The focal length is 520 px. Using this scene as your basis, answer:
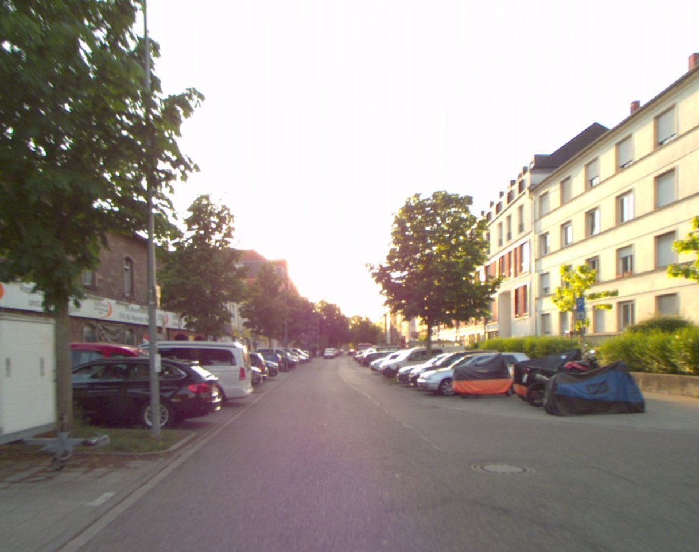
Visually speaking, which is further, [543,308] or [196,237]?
[543,308]

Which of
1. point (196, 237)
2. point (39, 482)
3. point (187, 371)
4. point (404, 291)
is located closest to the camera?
point (39, 482)

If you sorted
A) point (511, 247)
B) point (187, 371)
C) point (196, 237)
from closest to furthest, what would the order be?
point (187, 371) < point (196, 237) < point (511, 247)

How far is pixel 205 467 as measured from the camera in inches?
287

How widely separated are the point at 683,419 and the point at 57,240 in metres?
13.2

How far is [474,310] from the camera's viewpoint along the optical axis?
79.3 ft

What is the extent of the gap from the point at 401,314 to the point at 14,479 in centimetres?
2357

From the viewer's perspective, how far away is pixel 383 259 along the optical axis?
25.3m

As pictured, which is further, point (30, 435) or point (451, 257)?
point (451, 257)

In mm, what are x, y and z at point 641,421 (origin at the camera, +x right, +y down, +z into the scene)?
(6377, 3264, 11728)

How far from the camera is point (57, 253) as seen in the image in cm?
816

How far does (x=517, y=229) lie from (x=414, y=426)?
38.9m

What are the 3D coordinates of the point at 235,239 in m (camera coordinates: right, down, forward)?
(-4.80, -1.40, 21.47)

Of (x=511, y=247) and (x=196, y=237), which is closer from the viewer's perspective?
(x=196, y=237)

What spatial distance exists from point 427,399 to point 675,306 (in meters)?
16.1

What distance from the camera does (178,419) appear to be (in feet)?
32.4

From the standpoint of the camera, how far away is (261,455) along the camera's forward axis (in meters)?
8.13

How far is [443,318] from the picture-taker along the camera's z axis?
23843mm

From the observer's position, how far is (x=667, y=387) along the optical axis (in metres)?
15.9

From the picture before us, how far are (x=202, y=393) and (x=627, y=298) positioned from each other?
2747 centimetres

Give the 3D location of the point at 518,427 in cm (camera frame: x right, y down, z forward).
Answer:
(355, 328, 1111)

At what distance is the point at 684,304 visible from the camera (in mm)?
26100

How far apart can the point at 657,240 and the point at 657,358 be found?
14.3 m
